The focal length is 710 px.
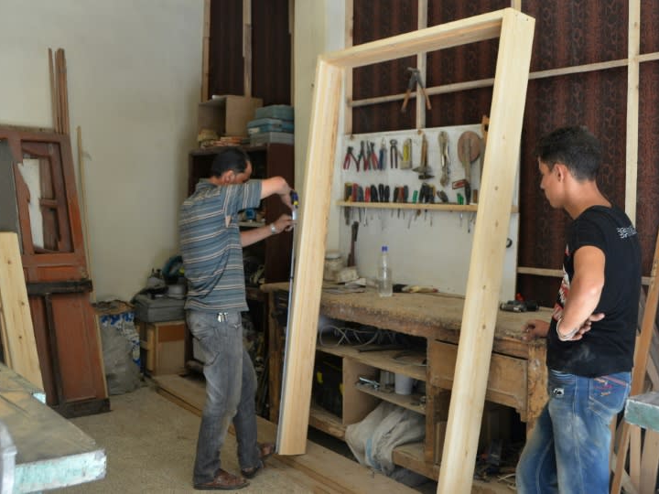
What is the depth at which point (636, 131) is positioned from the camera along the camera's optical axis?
336cm

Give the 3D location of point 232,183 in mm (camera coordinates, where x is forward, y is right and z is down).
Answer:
(3751, -513, -338)

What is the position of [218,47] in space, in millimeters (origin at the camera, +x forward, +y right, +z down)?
(6286, -991, -1782)

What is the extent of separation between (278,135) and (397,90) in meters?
0.98

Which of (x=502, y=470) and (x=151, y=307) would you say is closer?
(x=502, y=470)

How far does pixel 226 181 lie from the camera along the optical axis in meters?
3.73

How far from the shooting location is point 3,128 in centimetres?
517

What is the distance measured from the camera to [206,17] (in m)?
6.34

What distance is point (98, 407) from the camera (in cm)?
495

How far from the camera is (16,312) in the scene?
457cm

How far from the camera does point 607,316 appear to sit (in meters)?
2.24

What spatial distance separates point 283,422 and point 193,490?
59 centimetres

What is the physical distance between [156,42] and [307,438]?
144 inches

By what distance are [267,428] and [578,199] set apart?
274 centimetres

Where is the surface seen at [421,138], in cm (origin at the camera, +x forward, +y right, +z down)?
(430, 56, -66)

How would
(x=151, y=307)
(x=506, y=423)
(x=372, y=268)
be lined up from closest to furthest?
1. (x=506, y=423)
2. (x=372, y=268)
3. (x=151, y=307)

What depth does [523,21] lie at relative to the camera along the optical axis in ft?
9.56

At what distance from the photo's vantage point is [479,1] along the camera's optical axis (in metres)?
4.07

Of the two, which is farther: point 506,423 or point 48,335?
point 48,335

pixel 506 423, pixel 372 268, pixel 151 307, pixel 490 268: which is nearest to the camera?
pixel 490 268

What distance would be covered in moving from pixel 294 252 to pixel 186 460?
54.4 inches

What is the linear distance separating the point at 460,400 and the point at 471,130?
1678 millimetres

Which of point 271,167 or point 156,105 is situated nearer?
point 271,167
